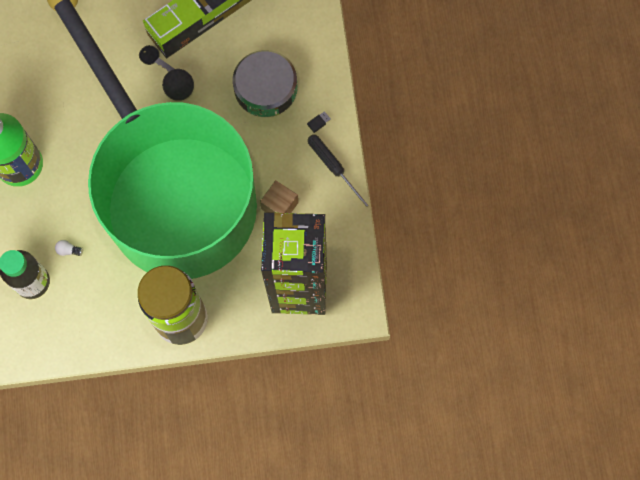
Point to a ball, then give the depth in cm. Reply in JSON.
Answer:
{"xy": [178, 84], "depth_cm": 152.4}

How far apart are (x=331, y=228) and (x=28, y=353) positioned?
16.35 inches

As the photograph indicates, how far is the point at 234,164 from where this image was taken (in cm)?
153.0

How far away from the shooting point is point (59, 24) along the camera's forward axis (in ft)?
5.233

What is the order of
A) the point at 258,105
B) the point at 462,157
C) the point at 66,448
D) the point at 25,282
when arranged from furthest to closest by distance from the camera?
the point at 462,157
the point at 66,448
the point at 258,105
the point at 25,282

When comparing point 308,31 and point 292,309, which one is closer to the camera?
point 292,309

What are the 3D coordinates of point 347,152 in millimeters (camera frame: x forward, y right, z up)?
(1537, 36, 115)

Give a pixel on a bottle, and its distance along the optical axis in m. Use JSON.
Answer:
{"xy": [24, 274], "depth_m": 1.414}

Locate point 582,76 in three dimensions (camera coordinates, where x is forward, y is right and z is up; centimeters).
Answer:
(230.0, 51.8, 32.3)

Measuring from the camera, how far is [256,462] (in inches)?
82.66

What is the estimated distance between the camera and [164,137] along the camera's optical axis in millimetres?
1527

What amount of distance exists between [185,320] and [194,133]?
0.929 feet

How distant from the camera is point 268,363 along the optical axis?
2.149m

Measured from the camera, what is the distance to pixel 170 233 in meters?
1.505

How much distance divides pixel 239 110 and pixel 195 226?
6.75 inches

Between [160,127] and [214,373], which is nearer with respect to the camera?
[160,127]

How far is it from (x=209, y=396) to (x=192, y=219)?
2.294ft

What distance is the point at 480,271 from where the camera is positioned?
86.31 inches

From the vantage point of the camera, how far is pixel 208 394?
7.005 ft
